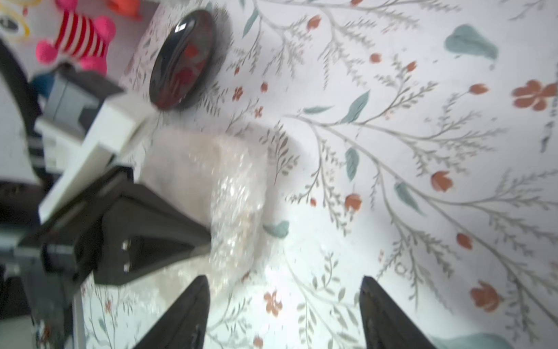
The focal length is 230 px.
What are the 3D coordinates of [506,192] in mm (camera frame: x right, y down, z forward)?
(118, 9, 116)

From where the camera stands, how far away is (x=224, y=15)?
317 millimetres

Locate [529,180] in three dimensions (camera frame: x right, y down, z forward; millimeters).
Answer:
(126, 3, 112)

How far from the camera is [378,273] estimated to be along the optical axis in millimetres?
143

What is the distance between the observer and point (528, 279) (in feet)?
0.350

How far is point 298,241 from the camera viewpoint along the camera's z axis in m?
0.179

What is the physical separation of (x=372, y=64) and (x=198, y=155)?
16.4cm

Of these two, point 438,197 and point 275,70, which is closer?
point 438,197

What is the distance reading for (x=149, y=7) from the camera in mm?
503

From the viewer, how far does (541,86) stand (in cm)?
11.5

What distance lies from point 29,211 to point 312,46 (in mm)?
245

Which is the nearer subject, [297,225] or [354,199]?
[354,199]

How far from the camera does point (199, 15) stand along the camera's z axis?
320mm

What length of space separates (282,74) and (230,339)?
22.7 cm

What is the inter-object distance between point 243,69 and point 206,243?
0.603ft

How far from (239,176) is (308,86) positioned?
9.8cm

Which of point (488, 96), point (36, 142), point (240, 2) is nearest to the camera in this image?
point (488, 96)

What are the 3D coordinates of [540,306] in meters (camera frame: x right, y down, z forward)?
(0.118, 0.055, 0.103)

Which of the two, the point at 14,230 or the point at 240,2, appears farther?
the point at 240,2

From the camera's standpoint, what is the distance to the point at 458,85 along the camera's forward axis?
0.137 m

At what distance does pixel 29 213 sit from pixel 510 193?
0.286 metres

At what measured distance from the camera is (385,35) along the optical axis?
171 millimetres

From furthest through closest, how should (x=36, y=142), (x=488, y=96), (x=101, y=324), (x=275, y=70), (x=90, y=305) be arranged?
(x=90, y=305)
(x=101, y=324)
(x=275, y=70)
(x=36, y=142)
(x=488, y=96)
